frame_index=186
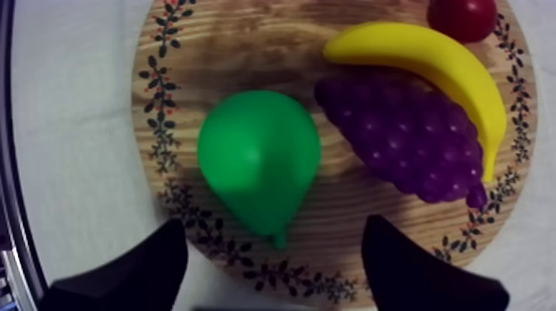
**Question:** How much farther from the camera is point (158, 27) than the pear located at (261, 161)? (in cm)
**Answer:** That's about 4.3 cm.

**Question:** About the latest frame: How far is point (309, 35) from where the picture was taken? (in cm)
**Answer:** The camera is 19.9 cm from point (309, 35).

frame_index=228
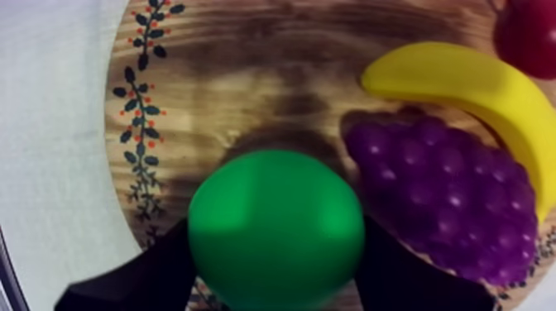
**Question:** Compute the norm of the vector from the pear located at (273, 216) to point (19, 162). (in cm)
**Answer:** Just about 17.8 cm.

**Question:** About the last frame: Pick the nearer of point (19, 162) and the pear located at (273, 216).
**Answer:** It looks like the pear located at (273, 216) is nearer.

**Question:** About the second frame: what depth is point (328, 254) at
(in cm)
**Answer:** 9.8 cm, roughly.

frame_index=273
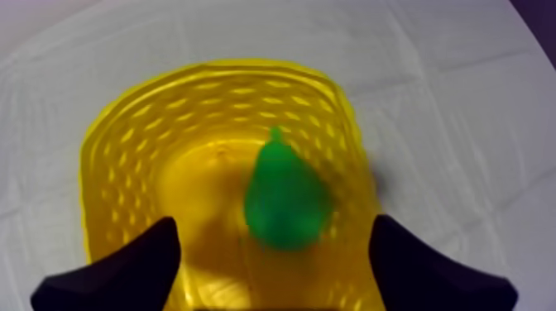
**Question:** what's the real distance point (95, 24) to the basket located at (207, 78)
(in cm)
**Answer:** Close to 23.4 cm.

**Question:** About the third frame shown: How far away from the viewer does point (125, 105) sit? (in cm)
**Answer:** Close to 19.4 cm.

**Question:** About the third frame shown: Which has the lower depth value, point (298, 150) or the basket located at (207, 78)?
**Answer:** The basket located at (207, 78) is closer.

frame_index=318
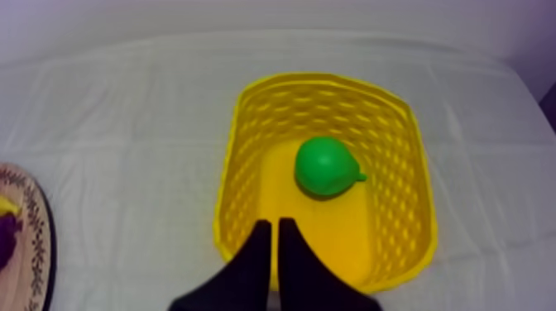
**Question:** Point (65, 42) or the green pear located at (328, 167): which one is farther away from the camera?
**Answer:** Point (65, 42) is the more distant one.

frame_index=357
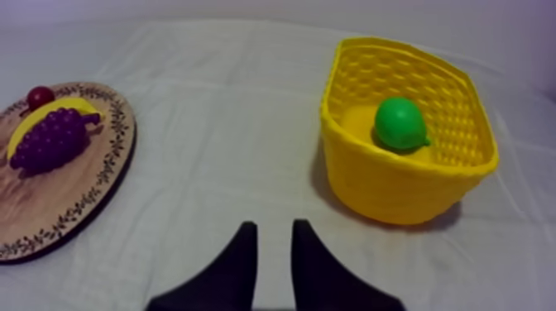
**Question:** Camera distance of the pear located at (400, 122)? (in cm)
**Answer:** 36.9 cm.

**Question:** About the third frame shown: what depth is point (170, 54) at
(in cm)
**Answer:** Roughly 31.3 cm.

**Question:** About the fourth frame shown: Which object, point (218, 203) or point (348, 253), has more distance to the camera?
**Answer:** Point (348, 253), by depth.

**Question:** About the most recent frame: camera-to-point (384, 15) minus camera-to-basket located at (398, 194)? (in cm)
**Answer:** It's 31.0 cm deeper.

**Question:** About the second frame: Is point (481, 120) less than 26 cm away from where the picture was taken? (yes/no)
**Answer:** Yes.

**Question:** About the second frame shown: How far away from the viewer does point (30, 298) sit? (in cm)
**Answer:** Roughly 17.0 cm from the viewpoint.

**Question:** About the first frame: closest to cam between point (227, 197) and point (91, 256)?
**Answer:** That would be point (227, 197).

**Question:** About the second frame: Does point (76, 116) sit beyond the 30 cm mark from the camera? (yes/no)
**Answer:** No.

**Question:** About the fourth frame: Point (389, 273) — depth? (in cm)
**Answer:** Estimated at 27.6 cm.

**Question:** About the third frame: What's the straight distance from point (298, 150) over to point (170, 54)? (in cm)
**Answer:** Around 17.1 cm, point to point.

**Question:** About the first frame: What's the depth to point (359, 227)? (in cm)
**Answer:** Point (359, 227) sits about 20.0 cm away.

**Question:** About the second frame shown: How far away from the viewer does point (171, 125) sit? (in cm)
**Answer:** The depth is 14.4 cm.

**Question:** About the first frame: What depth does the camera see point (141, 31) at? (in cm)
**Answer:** Roughly 18.6 cm from the viewpoint.

